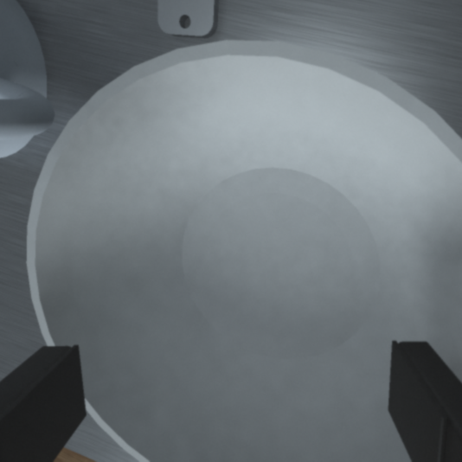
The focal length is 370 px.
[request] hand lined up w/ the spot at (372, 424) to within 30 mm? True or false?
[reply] False.
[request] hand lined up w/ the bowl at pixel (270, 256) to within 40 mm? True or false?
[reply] True.
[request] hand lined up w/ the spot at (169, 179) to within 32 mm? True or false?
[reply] False.
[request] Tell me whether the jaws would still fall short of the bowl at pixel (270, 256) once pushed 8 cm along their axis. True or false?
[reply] False.
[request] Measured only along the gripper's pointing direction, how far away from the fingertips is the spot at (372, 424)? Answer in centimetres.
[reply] 1
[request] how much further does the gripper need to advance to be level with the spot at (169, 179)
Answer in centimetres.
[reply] 3
